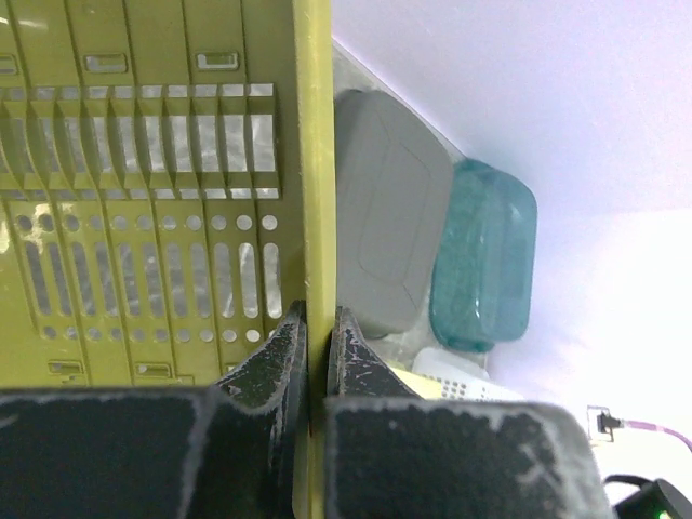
- distance from camera to pixel (517, 181): 0.84 m
- estimated depth of pixel (107, 213): 0.19 m
- depth to pixel (187, 109): 0.18 m
- d(pixel (517, 181), pixel (107, 213)): 0.81 m
- estimated depth of pixel (608, 119): 0.64 m
- pixel (165, 69) camera distance: 0.17 m
- pixel (108, 134) depth: 0.18 m
